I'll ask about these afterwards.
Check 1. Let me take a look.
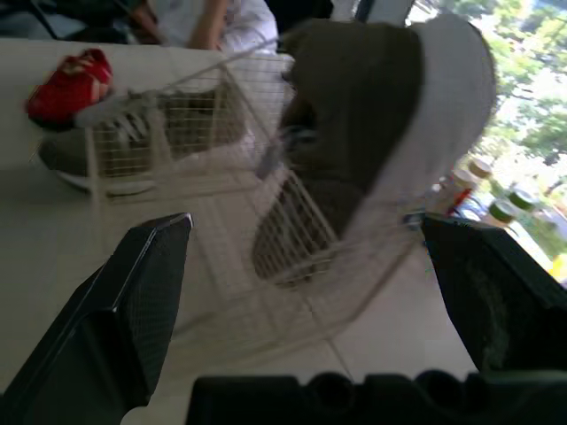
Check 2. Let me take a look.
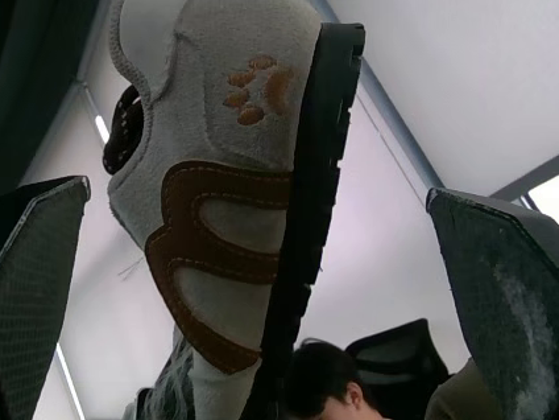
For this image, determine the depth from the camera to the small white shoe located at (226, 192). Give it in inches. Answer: 4.9
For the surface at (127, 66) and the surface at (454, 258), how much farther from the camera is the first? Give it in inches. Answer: 1.2
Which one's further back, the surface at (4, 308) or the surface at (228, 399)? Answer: surface at (228, 399)
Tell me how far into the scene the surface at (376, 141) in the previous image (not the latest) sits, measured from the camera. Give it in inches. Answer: 7.4
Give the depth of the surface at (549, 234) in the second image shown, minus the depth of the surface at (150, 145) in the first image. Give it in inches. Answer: -12.1
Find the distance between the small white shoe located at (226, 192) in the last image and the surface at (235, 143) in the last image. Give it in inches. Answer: 0.5
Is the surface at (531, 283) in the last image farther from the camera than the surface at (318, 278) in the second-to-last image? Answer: no
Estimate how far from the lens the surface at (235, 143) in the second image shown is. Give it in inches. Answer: 4.8
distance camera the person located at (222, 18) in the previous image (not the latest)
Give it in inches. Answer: 38.1
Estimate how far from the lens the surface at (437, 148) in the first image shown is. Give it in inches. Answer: 7.7
